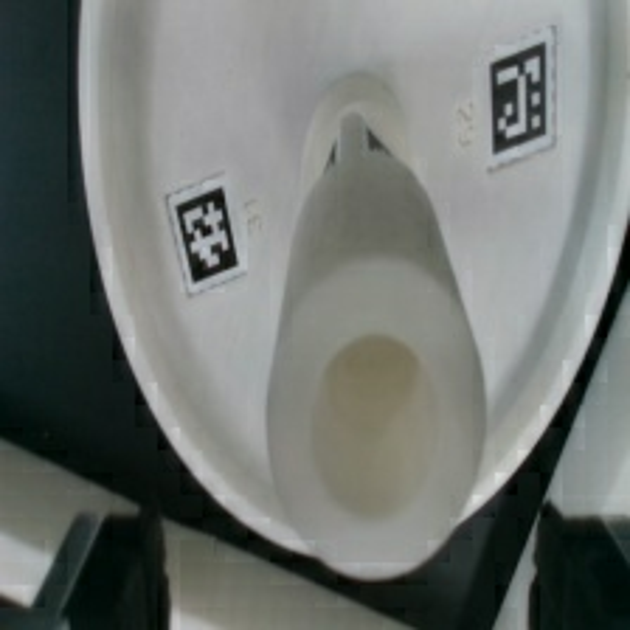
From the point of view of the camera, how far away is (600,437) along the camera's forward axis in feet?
0.63

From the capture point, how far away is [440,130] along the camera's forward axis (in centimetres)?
17.4

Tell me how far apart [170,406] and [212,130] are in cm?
6.9

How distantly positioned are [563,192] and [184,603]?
0.625ft

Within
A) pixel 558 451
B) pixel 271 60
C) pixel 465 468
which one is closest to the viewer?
pixel 465 468

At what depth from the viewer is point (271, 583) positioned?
221mm

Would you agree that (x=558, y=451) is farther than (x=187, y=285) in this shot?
Yes

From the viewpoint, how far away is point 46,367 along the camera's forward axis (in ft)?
0.67

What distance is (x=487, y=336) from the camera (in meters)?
0.20

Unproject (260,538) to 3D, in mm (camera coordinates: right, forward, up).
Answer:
(-30, 224, -65)

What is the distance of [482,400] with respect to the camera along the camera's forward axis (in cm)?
8.9

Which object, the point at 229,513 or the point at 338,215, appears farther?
the point at 229,513

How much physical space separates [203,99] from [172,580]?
0.401 feet

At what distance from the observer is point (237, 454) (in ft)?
0.68

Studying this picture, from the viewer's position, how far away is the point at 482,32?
164mm

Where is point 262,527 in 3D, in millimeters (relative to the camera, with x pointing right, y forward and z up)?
(-26, 204, -56)

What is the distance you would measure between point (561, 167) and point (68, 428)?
0.23 metres

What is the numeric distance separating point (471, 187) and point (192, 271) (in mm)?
117

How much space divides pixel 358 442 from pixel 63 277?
0.496 feet

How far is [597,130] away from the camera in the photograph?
17.3 cm

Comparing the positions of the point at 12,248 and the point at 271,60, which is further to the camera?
the point at 12,248

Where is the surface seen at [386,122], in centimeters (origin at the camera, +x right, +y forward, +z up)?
(2.6, 17.1, 4.1)

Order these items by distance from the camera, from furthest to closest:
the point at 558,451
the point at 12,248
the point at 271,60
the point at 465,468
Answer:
the point at 558,451 > the point at 12,248 > the point at 271,60 > the point at 465,468
